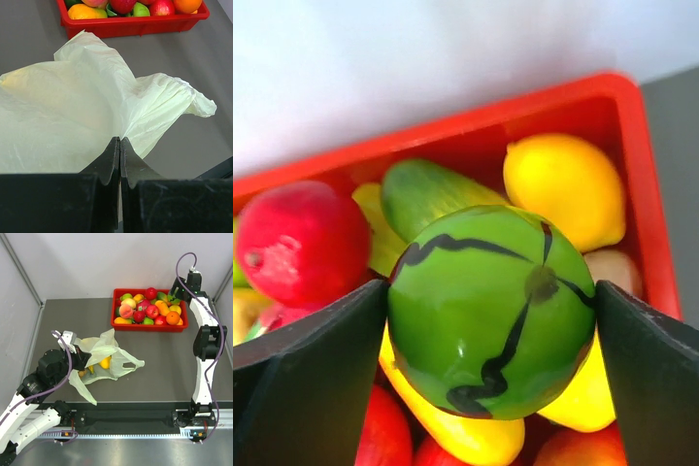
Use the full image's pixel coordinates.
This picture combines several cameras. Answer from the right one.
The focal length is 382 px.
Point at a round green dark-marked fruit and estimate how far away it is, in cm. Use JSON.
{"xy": [481, 319], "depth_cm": 11.1}
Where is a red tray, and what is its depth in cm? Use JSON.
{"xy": [632, 126], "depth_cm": 19.8}
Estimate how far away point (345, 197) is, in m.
0.23
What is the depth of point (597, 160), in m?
0.22
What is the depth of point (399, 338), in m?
0.12
